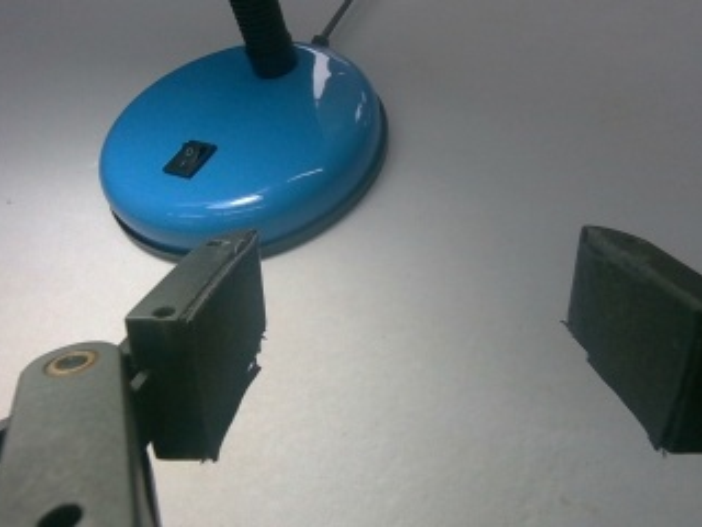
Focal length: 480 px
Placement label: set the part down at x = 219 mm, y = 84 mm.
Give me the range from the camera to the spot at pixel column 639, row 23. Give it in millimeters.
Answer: I'd estimate 266 mm.
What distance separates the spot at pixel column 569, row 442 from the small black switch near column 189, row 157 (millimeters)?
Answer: Somewhere around 188 mm.
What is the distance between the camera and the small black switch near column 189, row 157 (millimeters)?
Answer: Close to 216 mm.
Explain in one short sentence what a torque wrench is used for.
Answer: A torque wrench is used to tighten bolts or nuts to a set torque.
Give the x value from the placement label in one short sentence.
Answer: The x value is 219 mm.
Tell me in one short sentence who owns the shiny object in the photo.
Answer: I can't tell who owns it from the photo.
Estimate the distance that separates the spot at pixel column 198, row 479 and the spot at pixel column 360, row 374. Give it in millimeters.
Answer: They're about 62 mm apart.
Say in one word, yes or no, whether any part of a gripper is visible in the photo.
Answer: Yes
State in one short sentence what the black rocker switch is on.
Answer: The black rocker switch is on the round blue base.
